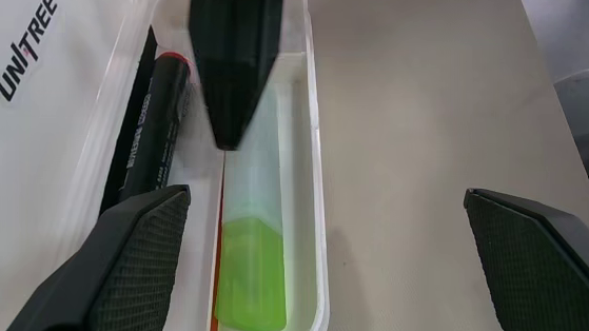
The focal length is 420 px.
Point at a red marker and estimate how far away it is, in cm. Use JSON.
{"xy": [150, 129], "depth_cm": 15.4}
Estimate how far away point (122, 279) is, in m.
0.065
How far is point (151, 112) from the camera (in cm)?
15.8
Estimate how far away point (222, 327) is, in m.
0.127
